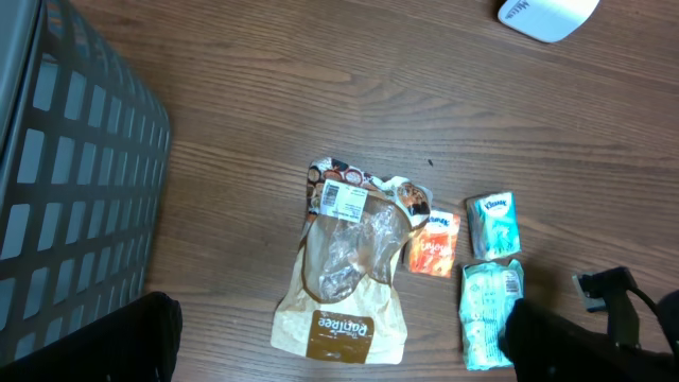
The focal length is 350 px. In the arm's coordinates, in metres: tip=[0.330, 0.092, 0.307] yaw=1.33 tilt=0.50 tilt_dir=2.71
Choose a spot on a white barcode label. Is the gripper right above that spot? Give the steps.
White barcode label: at (343, 200)
Going straight down, the gripper lands at: (312, 231)
Error right in the image ~ 0.033 m
Error up in the image ~ 0.035 m
Image right, in the arm's axes = (cos(yaw), sin(yaw)) = (cos(1.33), sin(1.33)) = (0.238, 0.971)
Image up, in the arm's axes = (-sin(yaw), cos(yaw)) = (-0.971, 0.238)
Move = error right * image right + error up * image up = 0.033 * (0.238, 0.971) + 0.035 * (-0.971, 0.238) = (-0.026, 0.040) m
Goal = tip + move = (0.330, 0.092) + (-0.026, 0.040) = (0.304, 0.132) m
Distance to move = sqrt((-0.026)**2 + 0.040**2) = 0.048 m
Lined up (within 0.02 m)? 0.048 >= 0.02, so no
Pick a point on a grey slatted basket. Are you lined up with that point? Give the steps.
Grey slatted basket: at (86, 136)
Going straight down, the gripper lands at: (312, 231)
Error right in the image ~ -0.144 m
Error up in the image ~ 0.069 m
Image right, in the arm's axes = (cos(yaw), sin(yaw)) = (cos(1.33), sin(1.33)) = (0.238, 0.971)
Image up, in the arm's axes = (-sin(yaw), cos(yaw)) = (-0.971, 0.238)
Move = error right * image right + error up * image up = -0.144 * (0.238, 0.971) + 0.069 * (-0.971, 0.238) = (-0.101, -0.123) m
Goal = tip + move = (0.330, 0.092) + (-0.101, -0.123) = (0.229, -0.031) m
Distance to move = sqrt((-0.101)**2 + (-0.123)**2) = 0.159 m
Lined up (within 0.02 m)? 0.159 >= 0.02, so no
